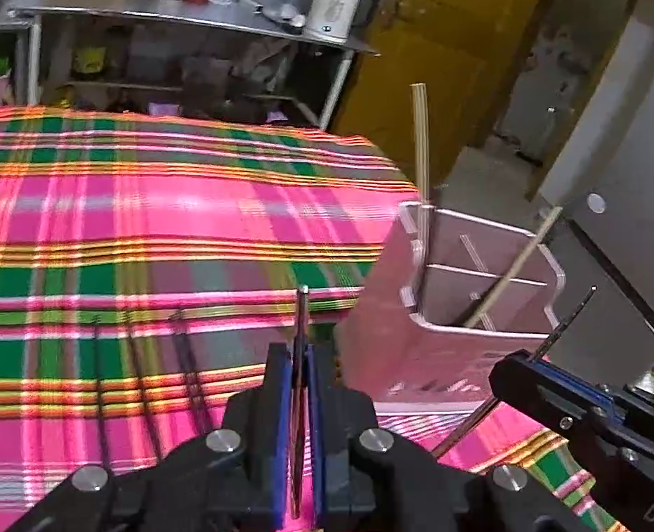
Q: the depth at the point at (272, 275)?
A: 0.406m
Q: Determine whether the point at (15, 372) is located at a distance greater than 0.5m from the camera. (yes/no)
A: no
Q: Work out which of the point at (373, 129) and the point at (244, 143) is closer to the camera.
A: the point at (244, 143)
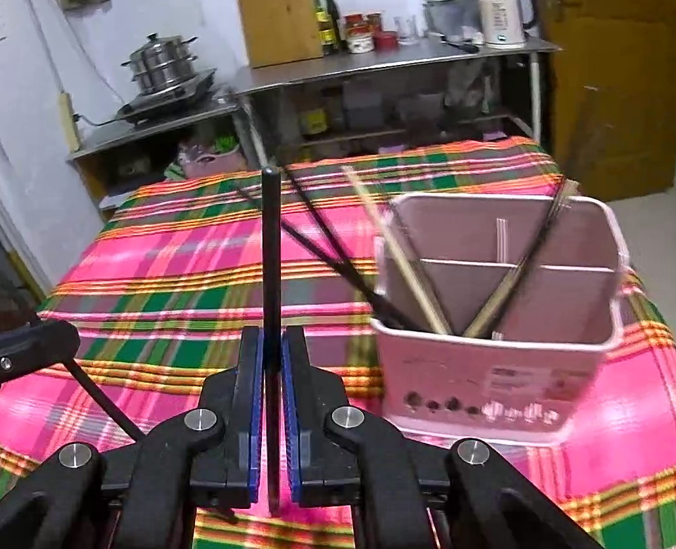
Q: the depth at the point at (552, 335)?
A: 0.235m
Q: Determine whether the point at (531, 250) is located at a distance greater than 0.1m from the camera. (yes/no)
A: yes
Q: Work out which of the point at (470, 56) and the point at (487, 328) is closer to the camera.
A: the point at (487, 328)
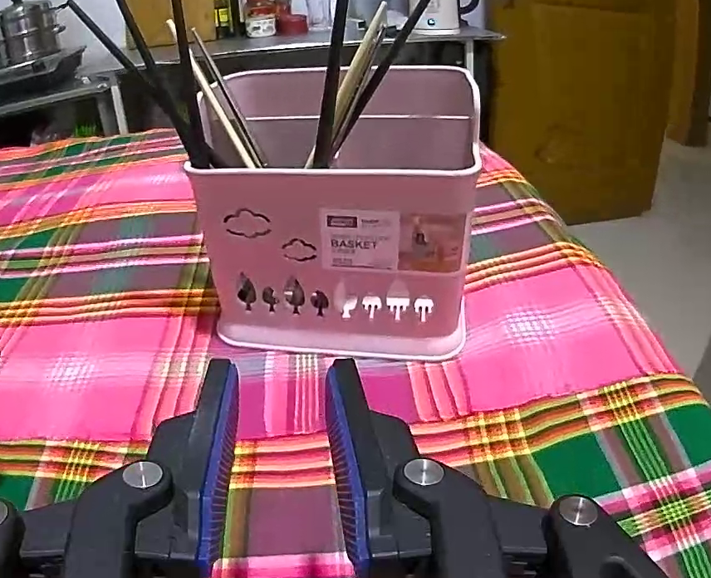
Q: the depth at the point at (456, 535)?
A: 0.071m
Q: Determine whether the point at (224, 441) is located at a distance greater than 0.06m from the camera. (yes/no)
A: yes
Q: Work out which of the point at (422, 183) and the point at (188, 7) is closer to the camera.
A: the point at (422, 183)
